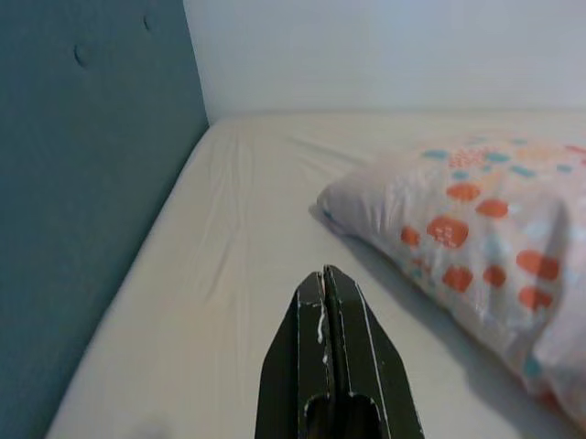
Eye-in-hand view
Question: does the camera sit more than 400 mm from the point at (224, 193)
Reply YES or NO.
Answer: YES

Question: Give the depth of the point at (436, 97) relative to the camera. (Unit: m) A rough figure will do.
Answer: Around 0.93 m.

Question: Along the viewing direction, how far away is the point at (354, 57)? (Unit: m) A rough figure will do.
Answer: I'd say 0.88 m.

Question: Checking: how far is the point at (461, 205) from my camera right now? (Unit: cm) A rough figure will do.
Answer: Around 42 cm.

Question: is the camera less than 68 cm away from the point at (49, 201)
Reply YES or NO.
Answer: YES

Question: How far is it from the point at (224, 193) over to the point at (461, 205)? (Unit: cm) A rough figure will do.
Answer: That's roughly 40 cm.

